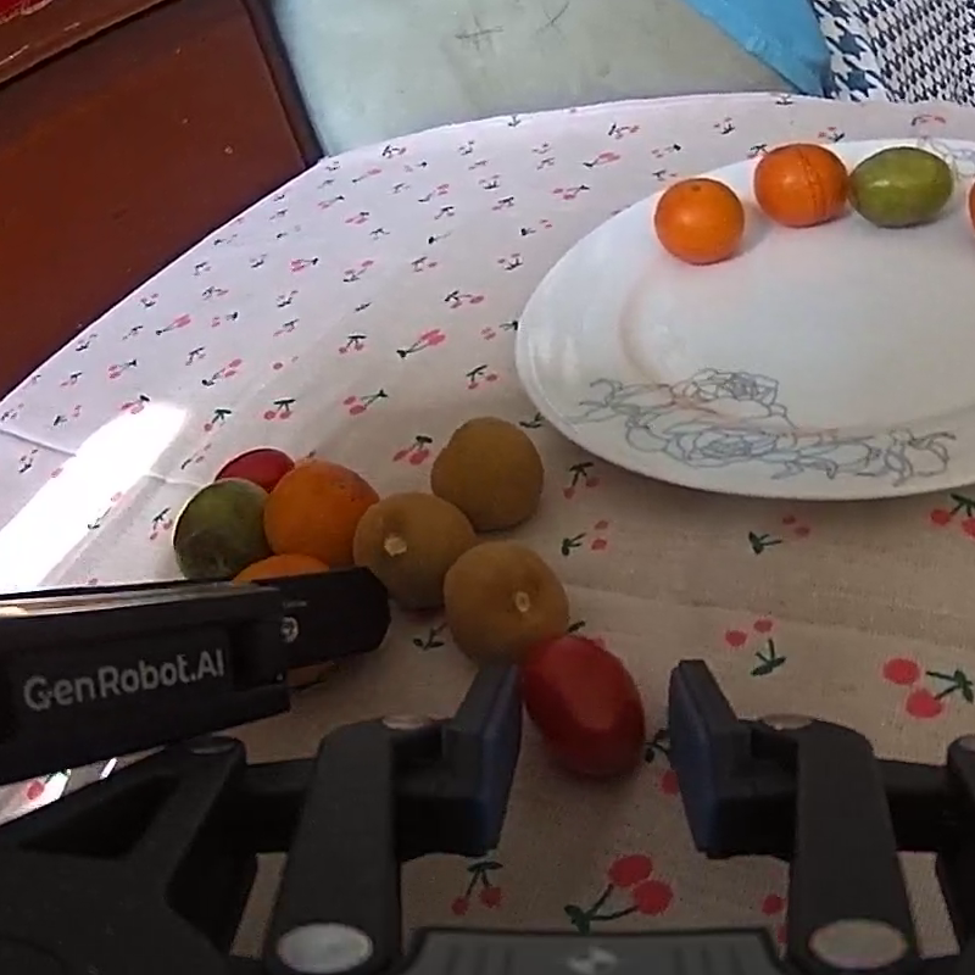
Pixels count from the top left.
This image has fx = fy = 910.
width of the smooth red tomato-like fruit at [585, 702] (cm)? 1.8 cm
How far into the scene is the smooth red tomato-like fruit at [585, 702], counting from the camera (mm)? The depth is 149 mm.
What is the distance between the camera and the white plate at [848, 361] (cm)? Maybe 23.9 cm.
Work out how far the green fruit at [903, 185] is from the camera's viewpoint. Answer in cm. That's 27.4 cm.
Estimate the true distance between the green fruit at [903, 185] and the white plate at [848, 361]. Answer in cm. Around 7.9 cm, point to point.
